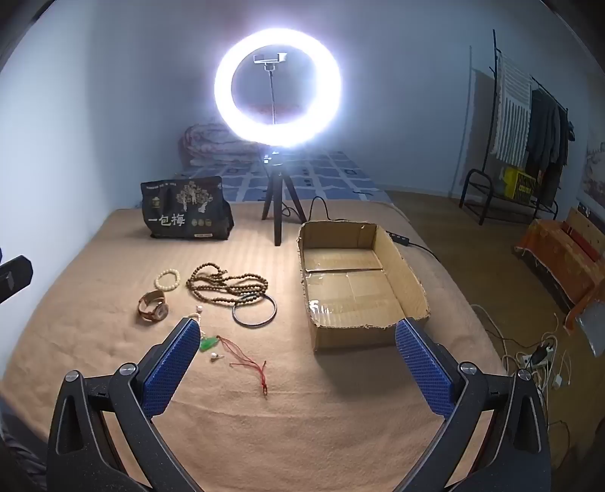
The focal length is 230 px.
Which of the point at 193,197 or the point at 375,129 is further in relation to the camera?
the point at 375,129

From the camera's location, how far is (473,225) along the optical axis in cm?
137.6

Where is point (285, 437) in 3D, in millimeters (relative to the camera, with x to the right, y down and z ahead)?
(-13, 206, 198)

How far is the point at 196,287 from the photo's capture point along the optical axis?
387mm

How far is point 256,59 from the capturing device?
1.131ft

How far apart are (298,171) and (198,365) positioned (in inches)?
37.33

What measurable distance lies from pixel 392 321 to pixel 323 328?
13.7 cm

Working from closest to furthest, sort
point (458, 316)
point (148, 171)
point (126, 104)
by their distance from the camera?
point (458, 316), point (126, 104), point (148, 171)

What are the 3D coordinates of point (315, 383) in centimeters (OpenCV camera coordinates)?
(2.2, 16.4, 25.7)

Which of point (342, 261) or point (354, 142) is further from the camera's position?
point (354, 142)

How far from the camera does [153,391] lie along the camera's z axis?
0.06 meters

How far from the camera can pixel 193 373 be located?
256mm

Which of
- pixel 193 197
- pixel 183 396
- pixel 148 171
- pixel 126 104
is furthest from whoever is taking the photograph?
pixel 148 171

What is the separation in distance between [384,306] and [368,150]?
159.8 cm

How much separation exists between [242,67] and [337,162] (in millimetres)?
969

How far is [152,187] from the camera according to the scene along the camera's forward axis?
47.5cm

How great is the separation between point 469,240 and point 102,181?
189.8 cm

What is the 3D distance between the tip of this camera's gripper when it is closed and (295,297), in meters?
0.26

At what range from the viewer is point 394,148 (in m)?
1.61

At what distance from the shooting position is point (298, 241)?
40.5 centimetres

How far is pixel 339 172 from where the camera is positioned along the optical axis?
3.511 feet

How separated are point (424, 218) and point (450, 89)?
46.98 inches

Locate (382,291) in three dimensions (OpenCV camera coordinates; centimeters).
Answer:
(14.8, 7.0, 38.4)

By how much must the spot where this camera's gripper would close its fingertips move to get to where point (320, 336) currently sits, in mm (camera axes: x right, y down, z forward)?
(27, 66, 137)

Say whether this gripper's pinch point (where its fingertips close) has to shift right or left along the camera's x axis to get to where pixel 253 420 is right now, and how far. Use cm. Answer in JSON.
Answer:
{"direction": "left", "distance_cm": 5.2}

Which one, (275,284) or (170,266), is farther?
(170,266)

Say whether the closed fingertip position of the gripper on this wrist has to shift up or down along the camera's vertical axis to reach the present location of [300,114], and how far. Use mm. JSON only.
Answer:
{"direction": "up", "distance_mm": 309}
